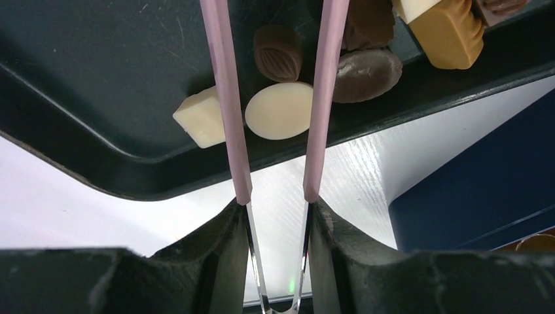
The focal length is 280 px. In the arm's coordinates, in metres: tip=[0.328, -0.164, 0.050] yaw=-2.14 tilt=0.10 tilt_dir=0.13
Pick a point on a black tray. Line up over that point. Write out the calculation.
Black tray: at (105, 60)
Going straight down, the gripper lands at: (282, 142)
Gap right in the image ≈ -0.087 m
Gap up in the image ≈ 0.055 m
Image right, in the arm's axes = (cos(yaw), sin(yaw)) = (cos(-2.14), sin(-2.14)) = (-0.539, -0.842)
Image up, in the arm's axes = (-sin(yaw), cos(yaw)) = (0.842, -0.539)
Move = gap right × image right + gap up × image up = -0.087 × (-0.539, -0.842) + 0.055 × (0.842, -0.539) = (0.093, 0.044) m
Goal = tip + move = (0.328, -0.164) + (0.093, 0.044) = (0.421, -0.120) m
Distance to move = √(0.093² + 0.044²) = 0.103 m
Lined up to begin with (within 0.02 m)? 0.103 ≥ 0.02, so no
